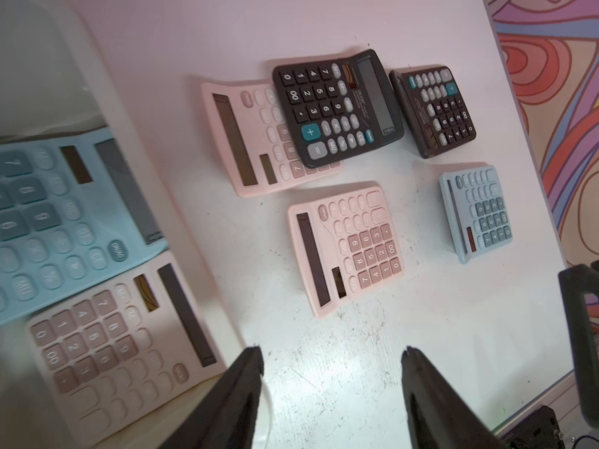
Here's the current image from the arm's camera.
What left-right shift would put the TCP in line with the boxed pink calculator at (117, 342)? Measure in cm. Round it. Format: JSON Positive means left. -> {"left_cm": 19}
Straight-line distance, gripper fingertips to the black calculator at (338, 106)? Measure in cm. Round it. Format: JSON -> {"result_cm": 29}
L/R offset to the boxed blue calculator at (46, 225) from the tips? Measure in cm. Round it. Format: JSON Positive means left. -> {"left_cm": 22}
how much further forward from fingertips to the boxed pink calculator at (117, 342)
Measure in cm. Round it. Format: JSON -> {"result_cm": 9}
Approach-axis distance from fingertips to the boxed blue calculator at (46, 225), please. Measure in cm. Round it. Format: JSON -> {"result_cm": 11}
